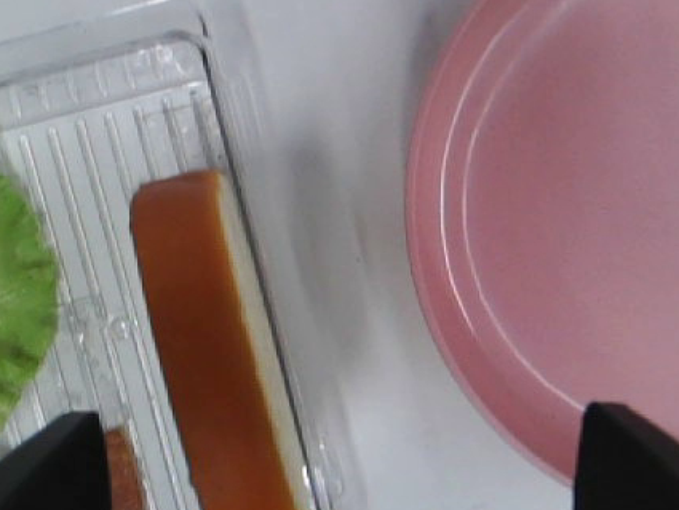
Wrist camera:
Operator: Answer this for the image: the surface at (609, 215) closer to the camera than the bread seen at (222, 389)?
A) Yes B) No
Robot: B
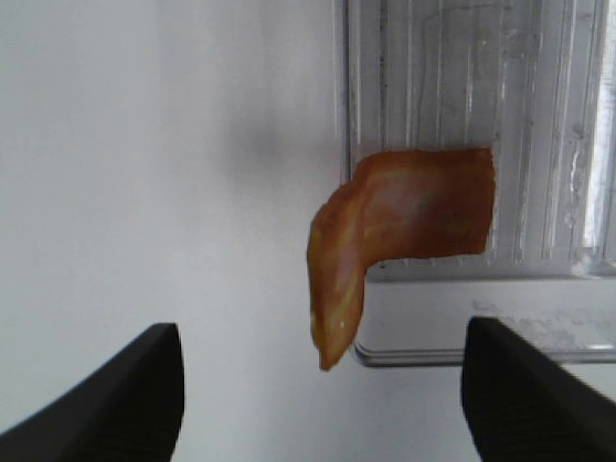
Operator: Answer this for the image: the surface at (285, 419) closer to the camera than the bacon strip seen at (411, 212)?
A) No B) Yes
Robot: A
